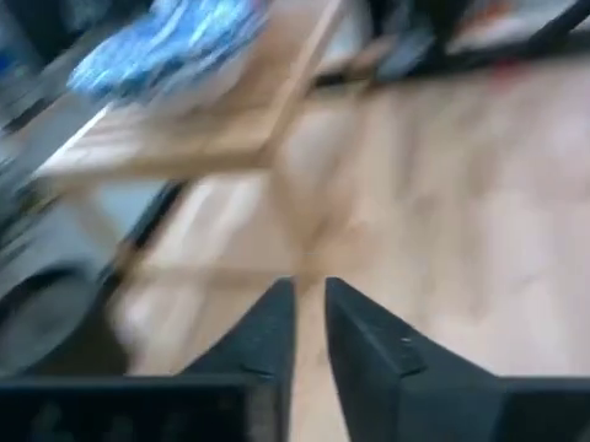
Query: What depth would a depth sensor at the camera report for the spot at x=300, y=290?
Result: 0.402m
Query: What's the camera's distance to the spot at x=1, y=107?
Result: 4.174m
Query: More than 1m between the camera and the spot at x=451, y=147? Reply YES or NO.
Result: NO
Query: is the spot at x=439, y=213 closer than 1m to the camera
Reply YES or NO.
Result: YES
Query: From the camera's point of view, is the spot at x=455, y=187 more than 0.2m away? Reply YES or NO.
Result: YES
